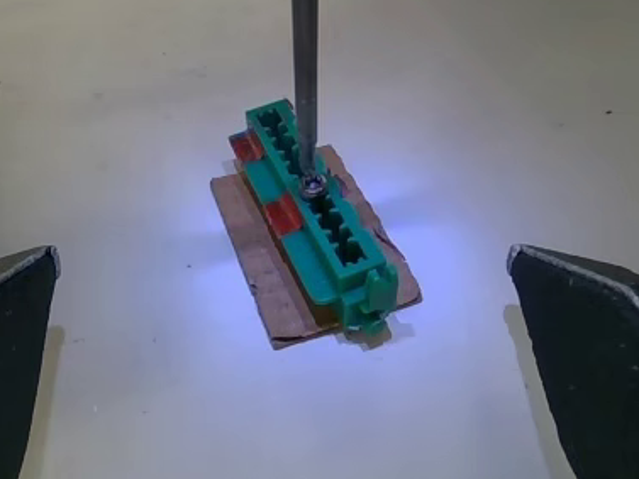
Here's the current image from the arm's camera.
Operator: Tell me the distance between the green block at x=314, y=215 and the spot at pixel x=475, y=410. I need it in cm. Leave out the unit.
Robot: 4.1
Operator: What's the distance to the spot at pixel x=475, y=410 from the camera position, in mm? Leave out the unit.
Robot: 111
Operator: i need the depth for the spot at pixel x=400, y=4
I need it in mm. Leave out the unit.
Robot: 183
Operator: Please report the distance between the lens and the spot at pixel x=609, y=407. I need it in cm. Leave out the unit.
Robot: 8.2
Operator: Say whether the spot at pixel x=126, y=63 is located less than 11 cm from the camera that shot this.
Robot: no
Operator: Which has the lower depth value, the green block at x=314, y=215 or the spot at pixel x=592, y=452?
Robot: spot at pixel x=592, y=452
